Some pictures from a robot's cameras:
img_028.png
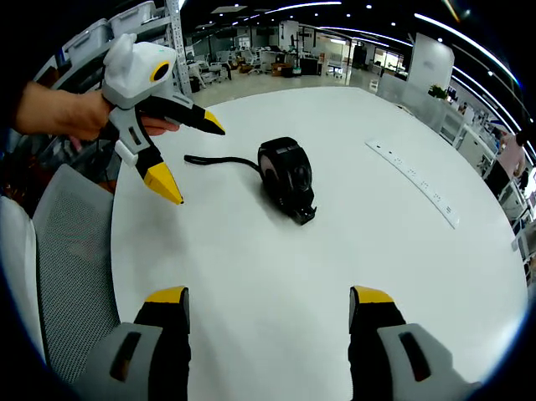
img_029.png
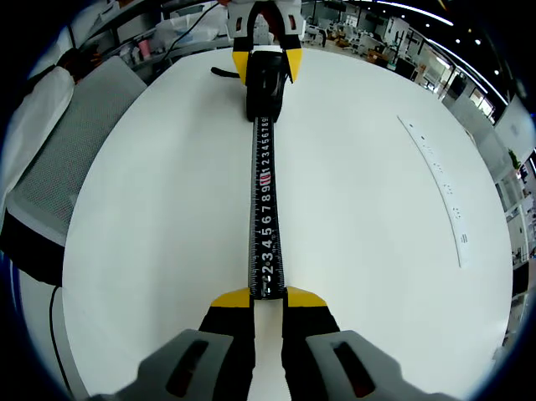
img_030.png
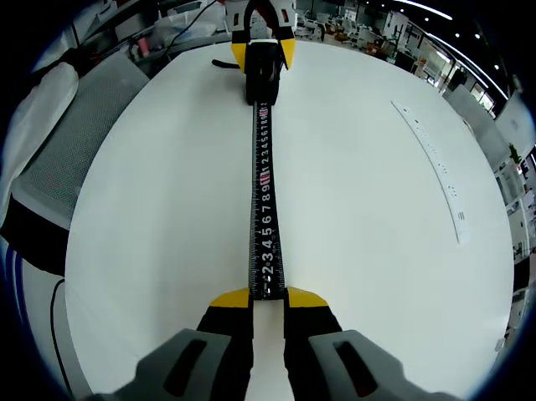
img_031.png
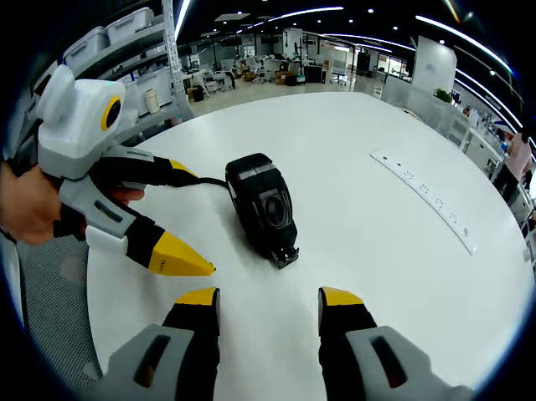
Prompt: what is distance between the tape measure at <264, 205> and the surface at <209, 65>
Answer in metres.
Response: 5.754 m

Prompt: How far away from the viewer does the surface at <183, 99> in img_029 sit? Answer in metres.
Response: 0.247 m

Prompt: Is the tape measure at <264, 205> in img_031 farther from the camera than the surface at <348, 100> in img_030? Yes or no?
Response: no

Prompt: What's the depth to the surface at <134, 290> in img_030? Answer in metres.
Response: 0.119 m

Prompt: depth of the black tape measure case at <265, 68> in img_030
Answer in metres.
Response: 0.167 m

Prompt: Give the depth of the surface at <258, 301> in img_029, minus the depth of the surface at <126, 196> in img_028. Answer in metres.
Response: -0.168 m

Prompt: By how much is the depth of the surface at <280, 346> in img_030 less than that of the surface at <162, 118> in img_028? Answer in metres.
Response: 0.068 m

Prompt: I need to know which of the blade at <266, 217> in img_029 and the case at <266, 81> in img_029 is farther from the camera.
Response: the case

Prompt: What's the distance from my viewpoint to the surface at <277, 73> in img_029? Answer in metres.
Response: 0.156 m

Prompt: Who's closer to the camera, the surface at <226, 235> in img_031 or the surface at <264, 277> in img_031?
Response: the surface at <264, 277> in img_031

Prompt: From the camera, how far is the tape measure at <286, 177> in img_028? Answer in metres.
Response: 0.210 m

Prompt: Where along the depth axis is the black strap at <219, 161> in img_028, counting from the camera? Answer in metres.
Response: 0.328 m

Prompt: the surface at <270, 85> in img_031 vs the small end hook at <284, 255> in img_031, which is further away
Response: the surface at <270, 85> in img_031

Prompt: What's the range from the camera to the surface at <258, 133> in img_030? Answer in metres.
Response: 0.183 m

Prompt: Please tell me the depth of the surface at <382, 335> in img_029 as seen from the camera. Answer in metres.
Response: 0.107 m

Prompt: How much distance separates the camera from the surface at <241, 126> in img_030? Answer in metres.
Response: 0.201 m

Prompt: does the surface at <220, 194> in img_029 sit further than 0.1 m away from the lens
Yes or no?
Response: yes

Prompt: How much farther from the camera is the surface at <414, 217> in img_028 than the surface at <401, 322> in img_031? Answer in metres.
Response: 0.114 m

